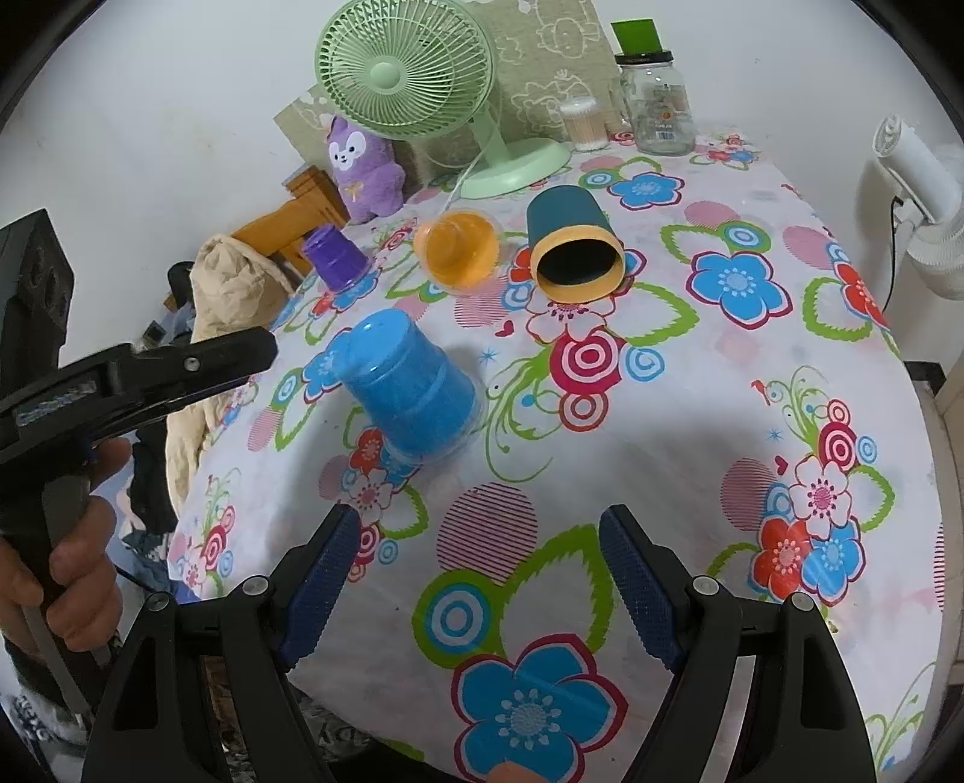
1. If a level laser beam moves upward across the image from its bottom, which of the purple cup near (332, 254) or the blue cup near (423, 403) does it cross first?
The blue cup.
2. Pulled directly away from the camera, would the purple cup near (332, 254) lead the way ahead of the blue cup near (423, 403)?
Yes.
